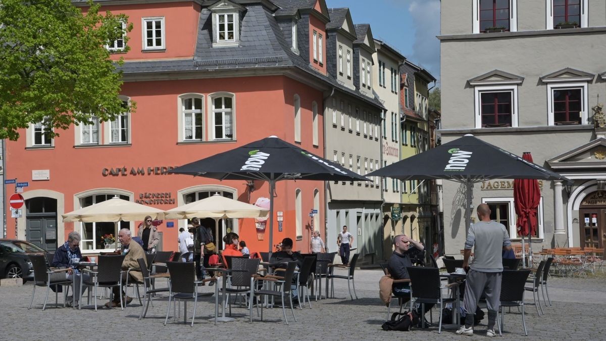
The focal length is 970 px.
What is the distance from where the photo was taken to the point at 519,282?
13180 millimetres

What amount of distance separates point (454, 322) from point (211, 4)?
2548 centimetres

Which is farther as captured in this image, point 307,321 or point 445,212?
point 445,212

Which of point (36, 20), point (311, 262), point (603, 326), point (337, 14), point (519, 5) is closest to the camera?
point (603, 326)

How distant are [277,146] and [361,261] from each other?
31.5 m

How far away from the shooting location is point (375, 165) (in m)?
52.7

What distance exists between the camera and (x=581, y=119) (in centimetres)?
3472

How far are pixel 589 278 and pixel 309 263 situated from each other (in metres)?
13.8

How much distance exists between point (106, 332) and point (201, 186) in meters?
22.6

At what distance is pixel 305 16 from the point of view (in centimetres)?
4144

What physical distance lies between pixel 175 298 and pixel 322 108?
28.5 meters

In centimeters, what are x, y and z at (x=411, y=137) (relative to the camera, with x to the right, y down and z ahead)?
(734, -221, 6538)

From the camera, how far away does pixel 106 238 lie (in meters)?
36.4

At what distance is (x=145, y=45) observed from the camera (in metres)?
37.0

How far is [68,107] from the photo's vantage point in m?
26.5

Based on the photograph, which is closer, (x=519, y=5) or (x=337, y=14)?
(x=519, y=5)

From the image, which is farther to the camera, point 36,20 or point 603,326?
point 36,20

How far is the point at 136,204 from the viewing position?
1100 inches

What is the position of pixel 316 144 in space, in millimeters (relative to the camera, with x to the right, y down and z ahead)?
(589, -1093, 41156)

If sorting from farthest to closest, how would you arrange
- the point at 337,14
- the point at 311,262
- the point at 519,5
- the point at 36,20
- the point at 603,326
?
1. the point at 337,14
2. the point at 519,5
3. the point at 36,20
4. the point at 311,262
5. the point at 603,326

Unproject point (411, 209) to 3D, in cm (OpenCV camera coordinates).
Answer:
(703, 255, 6291)

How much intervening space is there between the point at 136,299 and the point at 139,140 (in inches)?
716

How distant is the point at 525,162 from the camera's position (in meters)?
16.6
